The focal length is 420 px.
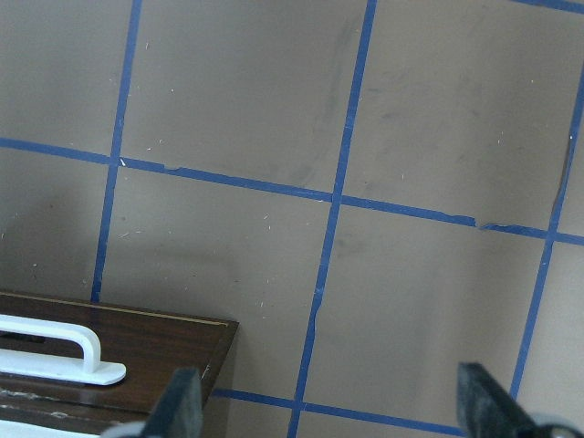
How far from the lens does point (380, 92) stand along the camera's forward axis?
1.469 feet

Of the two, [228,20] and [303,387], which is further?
[303,387]

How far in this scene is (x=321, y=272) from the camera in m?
0.466

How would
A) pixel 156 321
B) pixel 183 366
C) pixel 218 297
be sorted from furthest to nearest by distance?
pixel 218 297
pixel 156 321
pixel 183 366

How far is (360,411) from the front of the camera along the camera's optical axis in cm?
48.1

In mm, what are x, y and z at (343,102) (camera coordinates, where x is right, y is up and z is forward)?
(53, 125, 449)

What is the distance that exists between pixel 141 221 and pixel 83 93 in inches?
5.85

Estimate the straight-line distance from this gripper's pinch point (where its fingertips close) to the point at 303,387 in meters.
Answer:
0.344

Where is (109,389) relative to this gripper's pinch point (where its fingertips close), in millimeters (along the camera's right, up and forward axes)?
(-149, -67, 154)

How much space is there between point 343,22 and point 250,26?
0.097m

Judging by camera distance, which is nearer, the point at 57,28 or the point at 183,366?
the point at 183,366

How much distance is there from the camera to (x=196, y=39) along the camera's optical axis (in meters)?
0.444

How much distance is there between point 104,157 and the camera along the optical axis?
1.497ft

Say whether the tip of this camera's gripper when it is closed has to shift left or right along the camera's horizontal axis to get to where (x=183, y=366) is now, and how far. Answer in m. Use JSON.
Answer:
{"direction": "left", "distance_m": 0.104}

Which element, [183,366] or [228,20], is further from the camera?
[228,20]

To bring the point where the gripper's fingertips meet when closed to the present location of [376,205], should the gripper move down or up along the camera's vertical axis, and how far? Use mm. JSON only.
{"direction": "up", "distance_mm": 74}

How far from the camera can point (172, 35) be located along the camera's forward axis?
44.4 centimetres

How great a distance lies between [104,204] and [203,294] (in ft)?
0.475

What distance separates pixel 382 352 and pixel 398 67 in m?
0.310

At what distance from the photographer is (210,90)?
0.449m

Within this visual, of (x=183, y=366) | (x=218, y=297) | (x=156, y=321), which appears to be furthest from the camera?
(x=218, y=297)

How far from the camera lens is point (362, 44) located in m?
0.443

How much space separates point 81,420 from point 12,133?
33.6 centimetres

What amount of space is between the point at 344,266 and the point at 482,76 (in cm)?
24.9

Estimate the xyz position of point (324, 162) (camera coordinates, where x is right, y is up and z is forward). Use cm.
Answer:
(3.3, 6.2, 45.5)

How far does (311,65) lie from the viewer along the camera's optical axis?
44.6 centimetres

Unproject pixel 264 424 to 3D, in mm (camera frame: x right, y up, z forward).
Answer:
(-33, -233, 482)
